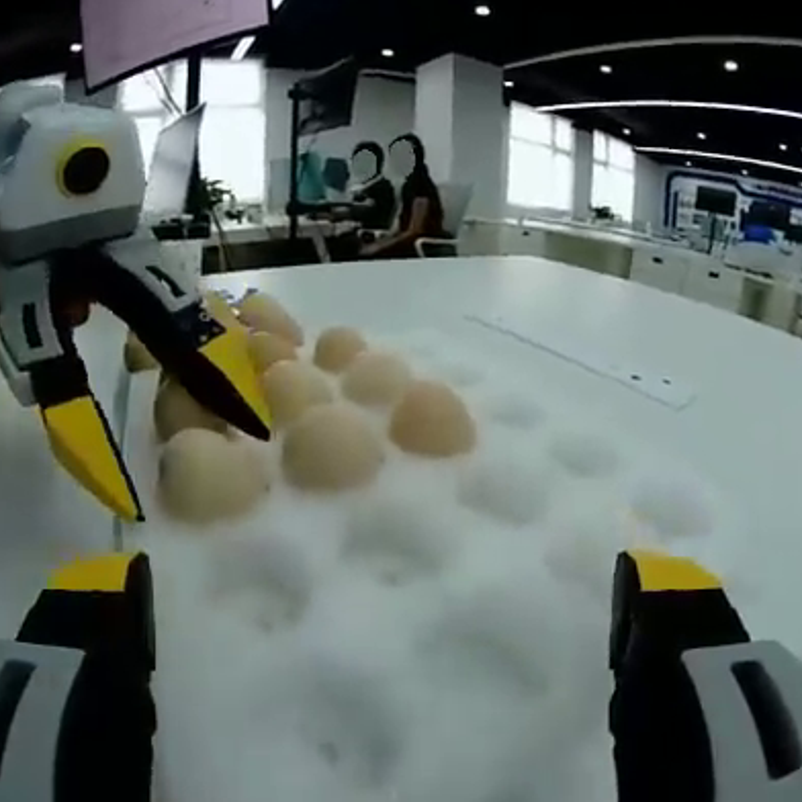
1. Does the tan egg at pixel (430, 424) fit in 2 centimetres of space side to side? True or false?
false
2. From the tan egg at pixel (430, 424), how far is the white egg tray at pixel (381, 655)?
The distance is about 11.3 centimetres.
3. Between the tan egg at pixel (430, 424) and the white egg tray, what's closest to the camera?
The nearer one is the white egg tray.
